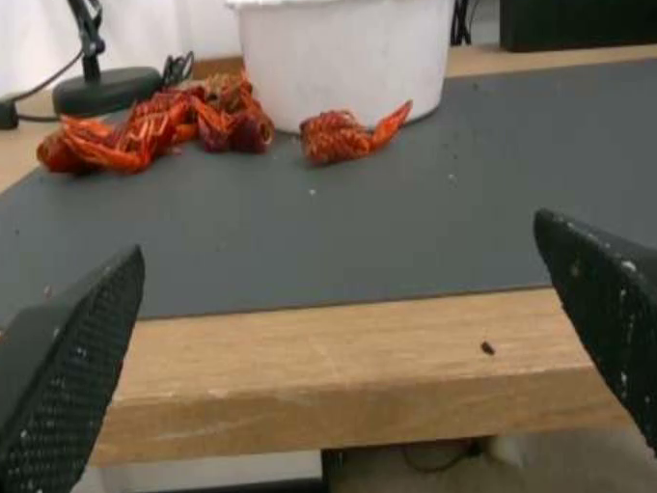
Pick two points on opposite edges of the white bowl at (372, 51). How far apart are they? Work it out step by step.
Actual span: about 18.3 cm
Edges: (245, 65), (449, 44)
Span in the image = sqrt((449 - 245)^2 + (65 - 44)^2) = 205 px
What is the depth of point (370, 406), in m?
0.17
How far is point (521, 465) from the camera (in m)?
1.08
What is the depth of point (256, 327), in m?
0.20
